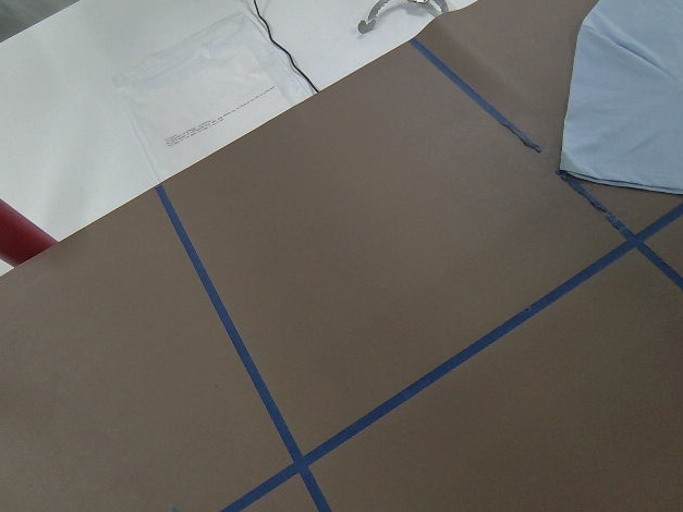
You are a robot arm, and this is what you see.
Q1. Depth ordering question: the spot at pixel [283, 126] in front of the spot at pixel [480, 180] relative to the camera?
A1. no

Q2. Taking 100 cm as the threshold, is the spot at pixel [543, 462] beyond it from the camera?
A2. no

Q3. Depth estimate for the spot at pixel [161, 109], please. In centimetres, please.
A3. 88.4 cm

